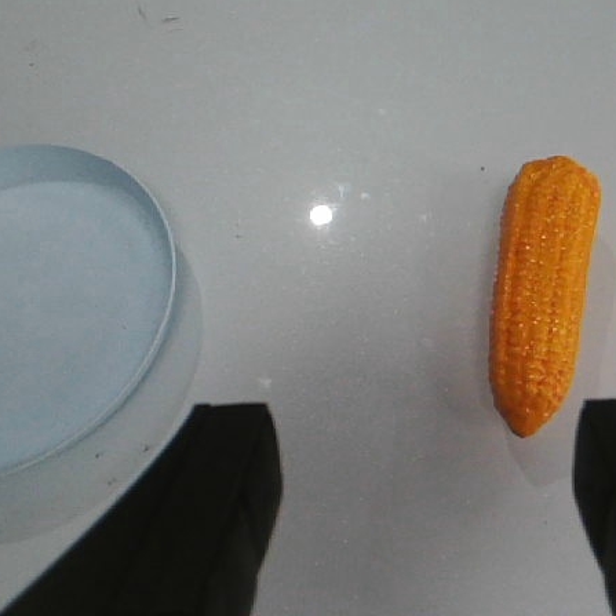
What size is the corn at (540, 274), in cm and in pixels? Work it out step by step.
Real size ~ 13.3 cm
Opposite edges: (518, 432), (558, 157)
Size in the image = sqrt((558 - 518)**2 + (432 - 157)**2) = 278 px
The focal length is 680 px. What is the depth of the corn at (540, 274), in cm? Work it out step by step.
Depth = focal length * real size / size in the image = 680 * 13.3 / 278 = 32.5 cm
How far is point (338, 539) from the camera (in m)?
0.301
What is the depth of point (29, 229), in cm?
38.4
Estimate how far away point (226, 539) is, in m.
0.084
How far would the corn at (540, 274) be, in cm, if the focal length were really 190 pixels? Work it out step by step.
Depth = focal length * real size / size in the image = 190 * 13.3 / 278 = 9.1 cm
